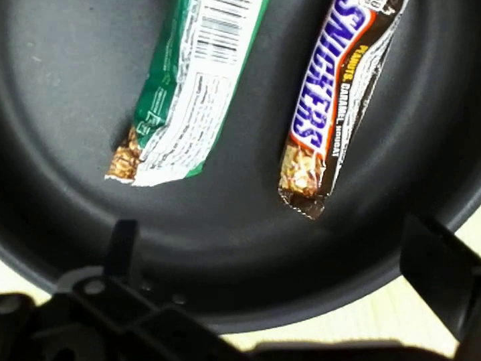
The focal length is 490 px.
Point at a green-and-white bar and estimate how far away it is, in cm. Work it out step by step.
Pixel: (191, 73)
Opposite edges: (153, 55), (237, 84)
Span in pixels = sqrt((237 - 153)**2 + (84 - 55)**2) = 89 px
Actual span ~ 4.4 cm
Distance = focal length * actual span / span in pixels = 490 * 4.4 / 89 = 24.2 cm
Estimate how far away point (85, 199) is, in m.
0.282
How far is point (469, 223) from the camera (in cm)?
33.2
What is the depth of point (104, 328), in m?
0.103
